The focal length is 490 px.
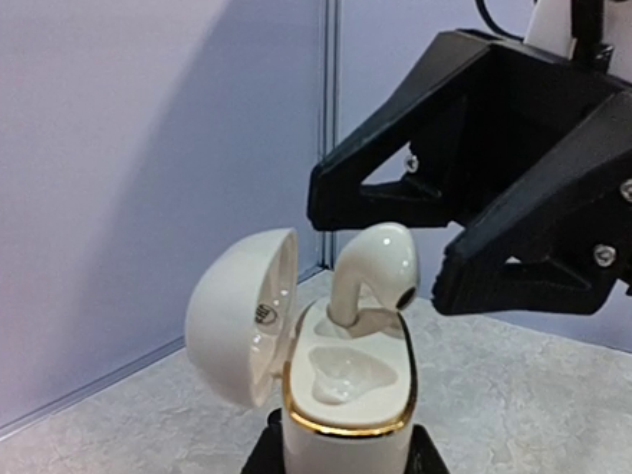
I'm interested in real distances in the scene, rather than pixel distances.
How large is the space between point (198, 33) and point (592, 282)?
0.718m

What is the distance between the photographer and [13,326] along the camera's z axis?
1.851 feet

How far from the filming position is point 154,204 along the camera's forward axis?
2.370 ft

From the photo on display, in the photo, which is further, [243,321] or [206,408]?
[206,408]

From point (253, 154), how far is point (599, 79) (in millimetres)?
790

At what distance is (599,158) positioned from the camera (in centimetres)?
9.7

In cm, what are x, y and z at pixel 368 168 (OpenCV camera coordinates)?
(1.3, -1.7, 12.0)

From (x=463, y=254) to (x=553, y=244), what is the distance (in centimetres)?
5.5

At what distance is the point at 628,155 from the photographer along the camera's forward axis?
9.7cm

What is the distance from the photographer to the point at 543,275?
124 millimetres

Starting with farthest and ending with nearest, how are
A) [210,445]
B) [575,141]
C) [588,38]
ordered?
[210,445]
[588,38]
[575,141]

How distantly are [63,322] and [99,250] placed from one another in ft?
0.384

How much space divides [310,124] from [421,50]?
273 mm

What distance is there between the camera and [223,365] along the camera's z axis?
0.261ft

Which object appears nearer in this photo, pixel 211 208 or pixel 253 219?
pixel 211 208

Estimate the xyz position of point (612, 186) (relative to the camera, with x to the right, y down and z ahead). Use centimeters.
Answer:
(6.9, -1.1, 9.9)

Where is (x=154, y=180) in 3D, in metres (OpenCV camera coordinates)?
(-0.246, -0.083, 0.712)

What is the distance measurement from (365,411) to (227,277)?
33 millimetres

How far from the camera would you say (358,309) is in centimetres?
9.4

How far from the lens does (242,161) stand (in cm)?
85.9

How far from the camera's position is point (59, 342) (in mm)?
627

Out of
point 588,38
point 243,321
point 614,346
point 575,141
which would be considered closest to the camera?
point 243,321

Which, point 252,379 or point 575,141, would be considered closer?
point 252,379
